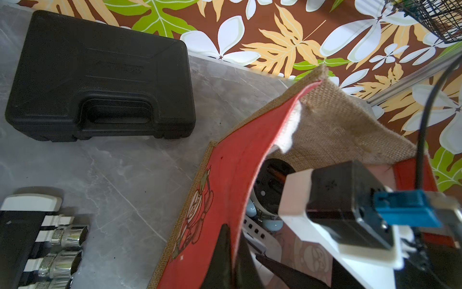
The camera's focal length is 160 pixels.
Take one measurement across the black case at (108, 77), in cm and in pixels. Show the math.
Actual size ≈ 18.7 cm
Opposite edges: (96, 135), (119, 27)
Size in the image = sqrt((119 - 96)^2 + (135 - 27)^2) = 110 px
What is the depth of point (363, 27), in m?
0.431
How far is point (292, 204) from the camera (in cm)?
9.7
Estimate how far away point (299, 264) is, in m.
0.246
